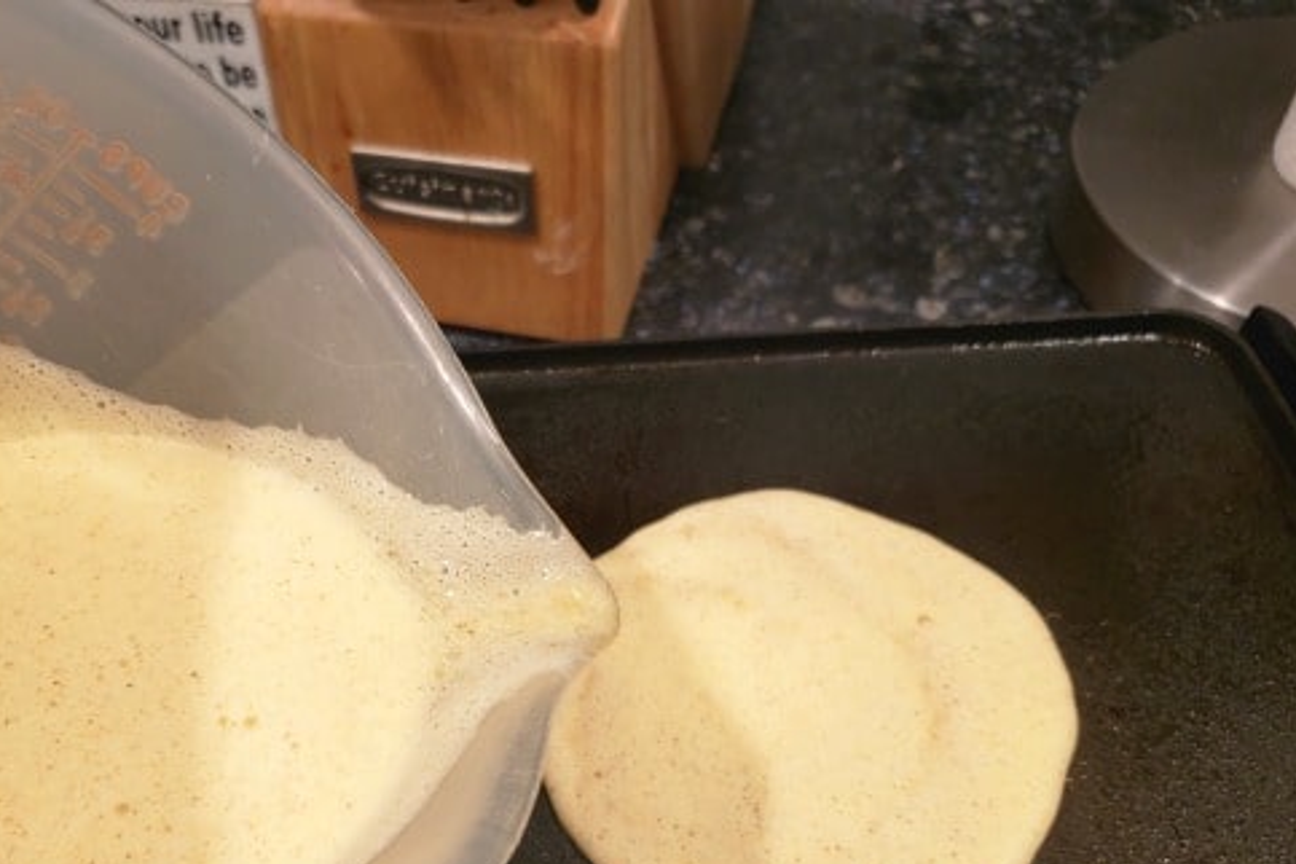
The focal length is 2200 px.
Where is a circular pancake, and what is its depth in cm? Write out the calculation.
Location: (814, 723)
Opposite edges: (562, 701), (1071, 749)
Size in pixels = √((1071 − 562)² + (749 − 701)²) = 511 px
Actual size ≈ 11.0 cm
Depth = focal length × actual size ÷ size in pixels = 2200 × 11.0 ÷ 511 = 47.4 cm
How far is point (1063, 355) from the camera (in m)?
0.520
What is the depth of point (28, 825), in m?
0.417
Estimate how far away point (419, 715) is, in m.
0.414
